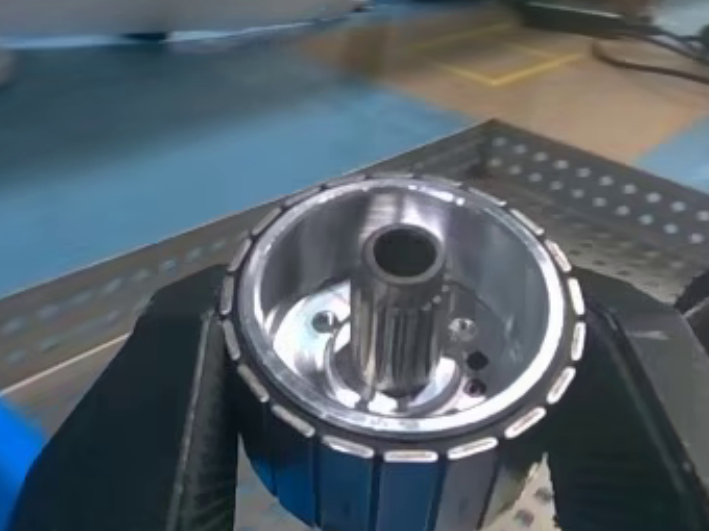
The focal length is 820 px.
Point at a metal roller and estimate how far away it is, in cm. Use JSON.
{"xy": [401, 313], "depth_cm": 8.2}
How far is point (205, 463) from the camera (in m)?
0.071
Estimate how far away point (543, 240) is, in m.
0.092
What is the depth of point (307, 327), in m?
0.093
